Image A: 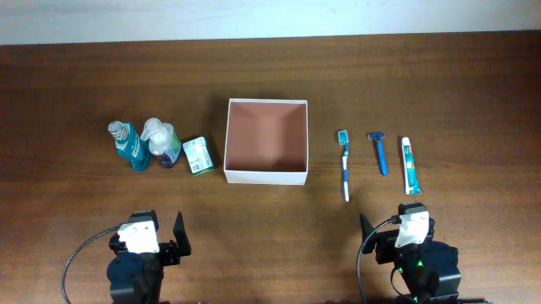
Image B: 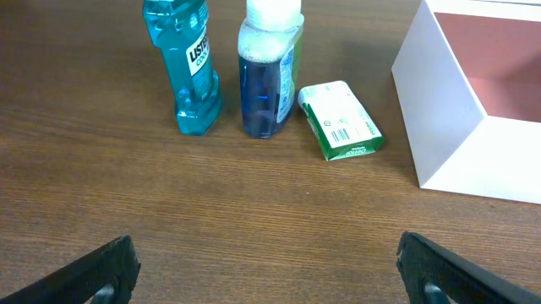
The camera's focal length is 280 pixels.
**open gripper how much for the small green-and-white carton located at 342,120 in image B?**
The small green-and-white carton located at 342,120 in image B measures 58 mm across.

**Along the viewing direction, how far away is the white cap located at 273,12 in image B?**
From where the picture was taken, the white cap located at 273,12 in image B is about 201 mm away.

